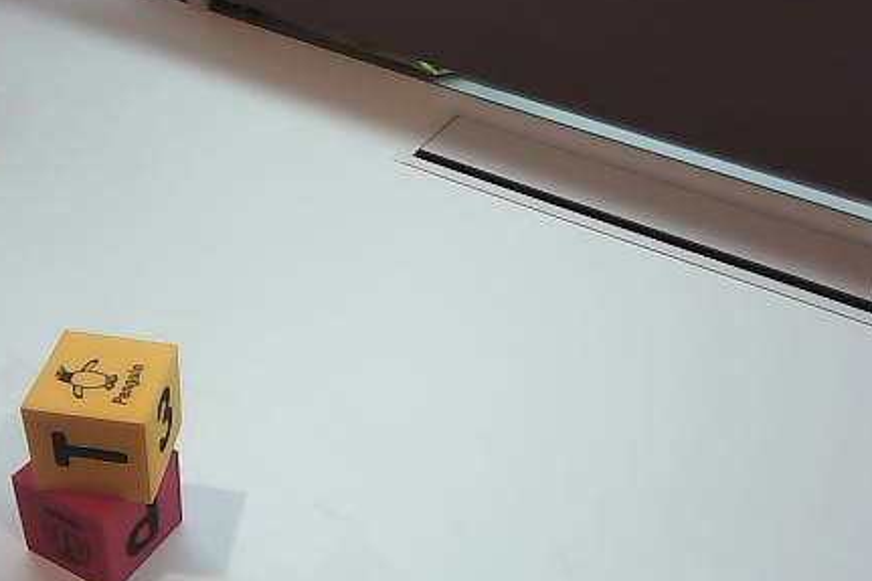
Question: would the yellow letter block at pixel <100, 411> be more than 0.1 m across
Answer: No

Question: How far off is the yellow letter block at pixel <100, 411> from whoever took this picture?
Answer: ~0.36 m

